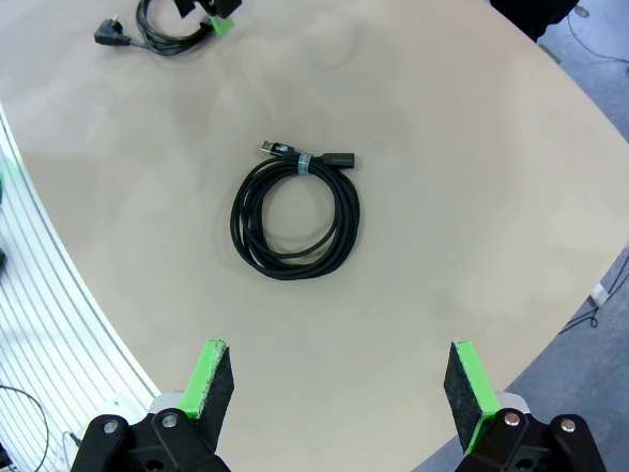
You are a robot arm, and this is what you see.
Relative to the camera, pixel [326, 437] sits at a depth of 14.1 inches.
Pixel [262, 171] has a depth from the camera of 14.9 inches.
Pixel [449, 180] and pixel [326, 437] are 11.4 inches apart.
The distance from pixel [459, 104] to pixel [262, 171] is 8.7 inches.
Measured from the camera, pixel [459, 104] is 15.2 inches away.
The distance between the camera and pixel [383, 372] comes out to 14.2 inches.
From the viewpoint of this photo, pixel [141, 355] is 15.3 inches away.
